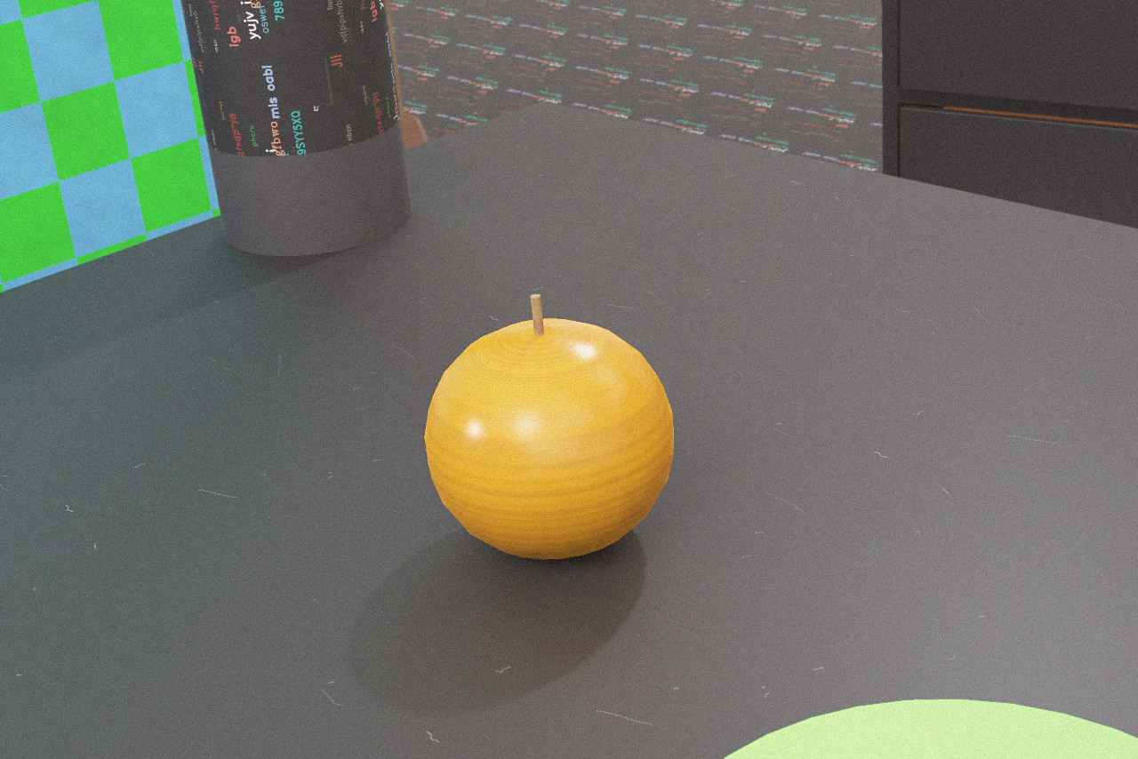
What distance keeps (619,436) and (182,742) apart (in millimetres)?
122

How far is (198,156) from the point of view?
40.82 inches

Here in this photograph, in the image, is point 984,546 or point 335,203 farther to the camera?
point 335,203

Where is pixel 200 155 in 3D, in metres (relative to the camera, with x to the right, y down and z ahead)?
(-0.226, -0.138, 1.037)

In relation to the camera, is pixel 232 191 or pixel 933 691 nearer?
pixel 933 691

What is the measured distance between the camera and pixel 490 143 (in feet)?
2.482

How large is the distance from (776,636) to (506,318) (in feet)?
0.694

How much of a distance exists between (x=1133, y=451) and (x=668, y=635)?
0.148 meters

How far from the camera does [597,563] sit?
1.409 feet

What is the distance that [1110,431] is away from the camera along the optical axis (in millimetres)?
469

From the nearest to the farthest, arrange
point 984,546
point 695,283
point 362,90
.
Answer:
1. point 984,546
2. point 695,283
3. point 362,90

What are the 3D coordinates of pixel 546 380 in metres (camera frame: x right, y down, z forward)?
(-0.005, 0.000, 0.404)

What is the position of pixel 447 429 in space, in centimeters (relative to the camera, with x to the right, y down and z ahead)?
(-3.0, 1.2, 41.1)

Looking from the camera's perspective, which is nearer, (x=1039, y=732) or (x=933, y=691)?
(x=1039, y=732)

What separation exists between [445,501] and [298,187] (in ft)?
0.813

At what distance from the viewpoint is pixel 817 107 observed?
3386 millimetres

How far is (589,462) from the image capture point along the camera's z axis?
1.316ft

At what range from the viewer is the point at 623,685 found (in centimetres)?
38.2

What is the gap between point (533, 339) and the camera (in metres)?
0.415

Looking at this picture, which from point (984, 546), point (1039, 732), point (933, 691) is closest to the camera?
point (1039, 732)

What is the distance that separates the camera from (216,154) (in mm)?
648

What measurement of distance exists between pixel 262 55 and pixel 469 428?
261 millimetres

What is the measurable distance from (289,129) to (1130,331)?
306 mm
